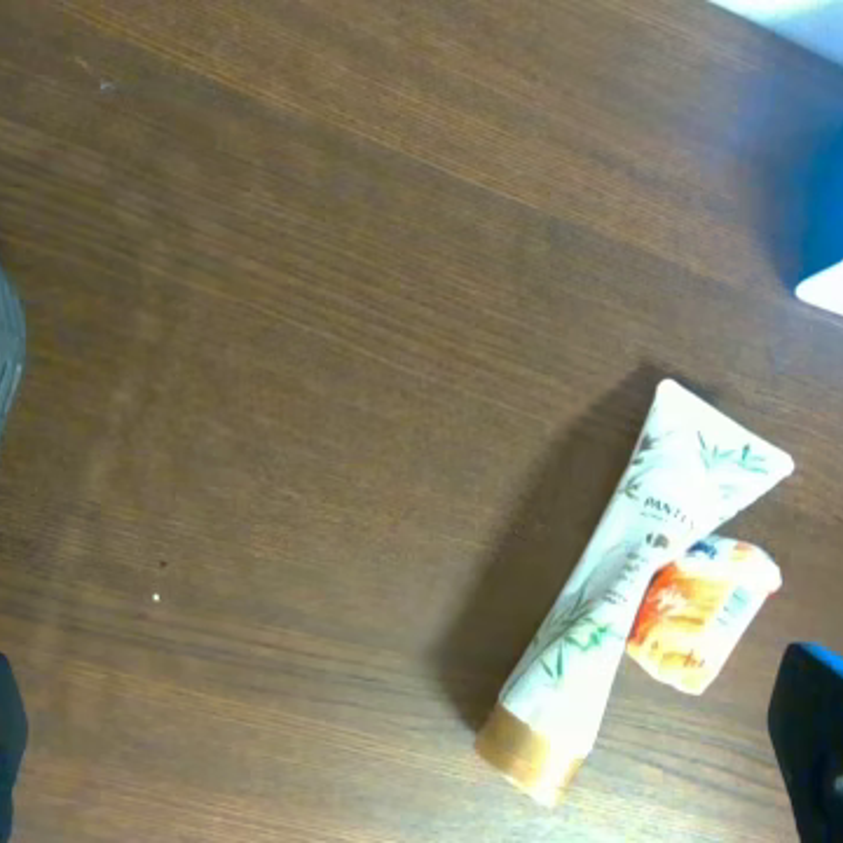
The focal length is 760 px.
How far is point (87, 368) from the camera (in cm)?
35.6
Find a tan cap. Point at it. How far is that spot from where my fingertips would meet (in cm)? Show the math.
Where the fingertips would meet: pixel (394, 694), depth ~ 9.5 cm
Tan cap: pixel (537, 769), depth ~ 35.1 cm
Ahead = object depth - fingertip depth = 35.1 - 9.5 = 25.6 cm
Right of the fingertips ~ 6.4 cm
Down from the fingertips ~ 12.6 cm
Total distance = sqrt(ahead**2 + right**2 + down**2) = sqrt(25.6**2 + 6.4**2 + 12.6**2) = 29.2 cm
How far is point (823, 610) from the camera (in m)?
0.434
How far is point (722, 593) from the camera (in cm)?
36.2
